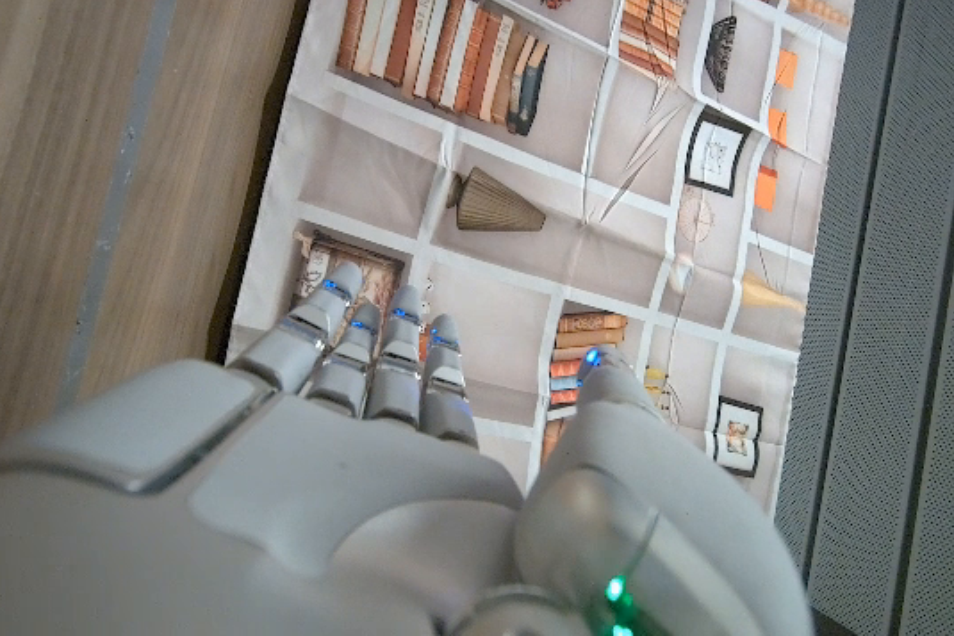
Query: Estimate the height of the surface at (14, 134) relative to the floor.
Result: 0.0 centimetres.
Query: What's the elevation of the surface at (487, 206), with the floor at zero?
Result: 27.2 centimetres.
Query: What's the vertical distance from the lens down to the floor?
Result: 14.9 centimetres.
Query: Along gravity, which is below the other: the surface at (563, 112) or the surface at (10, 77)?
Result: The surface at (10, 77).
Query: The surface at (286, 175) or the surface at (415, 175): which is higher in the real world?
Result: The surface at (415, 175).
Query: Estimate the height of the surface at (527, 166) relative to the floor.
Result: 31.3 centimetres.
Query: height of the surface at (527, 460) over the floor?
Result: 39.4 centimetres.
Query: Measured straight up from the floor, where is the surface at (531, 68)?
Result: 29.0 centimetres.
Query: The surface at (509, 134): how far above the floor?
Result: 28.0 centimetres.
